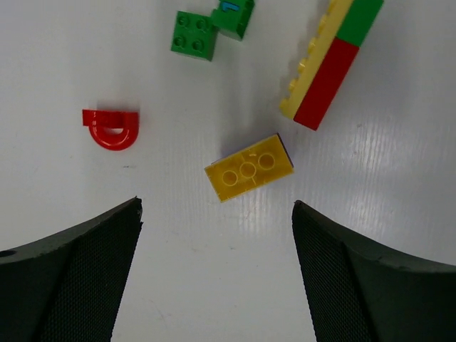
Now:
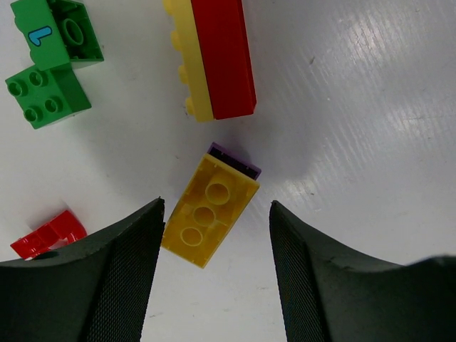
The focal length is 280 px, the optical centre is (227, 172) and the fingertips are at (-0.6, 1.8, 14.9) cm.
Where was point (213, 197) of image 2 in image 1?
[261, 162]
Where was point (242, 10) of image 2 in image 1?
[352, 62]
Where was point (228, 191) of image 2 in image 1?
[273, 164]
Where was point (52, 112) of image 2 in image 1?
[193, 49]
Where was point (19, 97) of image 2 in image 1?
[178, 26]
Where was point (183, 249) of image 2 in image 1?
[218, 183]
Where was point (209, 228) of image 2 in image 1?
[244, 178]
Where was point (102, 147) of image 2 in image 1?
[197, 89]
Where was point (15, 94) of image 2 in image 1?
[178, 23]
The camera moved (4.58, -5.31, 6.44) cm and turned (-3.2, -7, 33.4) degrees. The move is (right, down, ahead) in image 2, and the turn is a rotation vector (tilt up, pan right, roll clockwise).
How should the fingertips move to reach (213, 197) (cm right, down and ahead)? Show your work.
Same point in image 1: (261, 162)
Lens distortion: small
With the camera's turn undone = (261, 162) rotated by (3.2, 7, -33.4) degrees = (279, 119)
Parallax in y = 119 - 197 = -78 px
Pixels from centre = 119 - 172 = -53 px
Depth = (focal length * move down - pixels from centre * move ahead) / parallax = (280 * (-5.31) - (-53) * 6.44) / (-78) = (-1486.8 - (-341.32)) / (-78) = -1145.48 / (-78) = 14.7 cm
Right of the camera = (x - centre x) * depth / focal length = (213 - 227) * 14.7 / 280 = -0.7 cm
Down from the camera = (y - centre y) * depth / focal length = (197 - 172) * 14.7 / 280 = 1.3 cm
Offset = (right, down, depth) - fingertips = (-0.7, 1.3, 14.7) - (-0.6, 1.8, 14.9) = (-0.1, -0.5, -0.2) cm
Between the fingers? yes
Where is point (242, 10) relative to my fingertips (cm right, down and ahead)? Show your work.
Same point in image 1: (352, 62)
Lens distortion: small
With the camera's turn undone = (352, 62) rotated by (3.2, 7, -33.4) degrees = (303, -27)
Parallax in x = 303 - 242 = 61 px
Pixels from centre = 303 - 227 = 76 px
Depth = (focal length * move right - pixels from centre * move ahead) / parallax = (280 * 4.58 - 76 * 6.44) / 61 = (1282.4 - 489.44) / 61 = 792.96 / 61 = 13.0 cm
Right of the camera = (x - centre x) * depth / focal length = (242 - 227) * 13.0 / 280 = 0.7 cm
Down from the camera = (y - centre y) * depth / focal length = (10 - 172) * 13.0 / 280 = -7.5 cm
Offset = (right, down, depth) - fingertips = (0.7, -7.5, 13.0) - (-0.6, 1.8, 14.9) = (1.3, -9.3, -1.9) cm
Between the fingers? no
